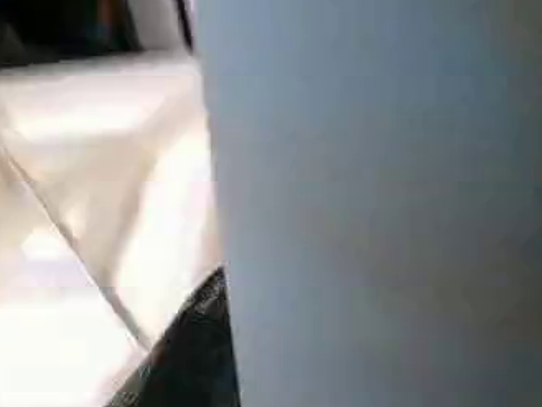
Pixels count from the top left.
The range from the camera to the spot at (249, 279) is 5.9 centimetres.
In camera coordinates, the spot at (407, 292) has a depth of 5.0 centimetres.
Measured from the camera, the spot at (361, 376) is 5.5 centimetres away.
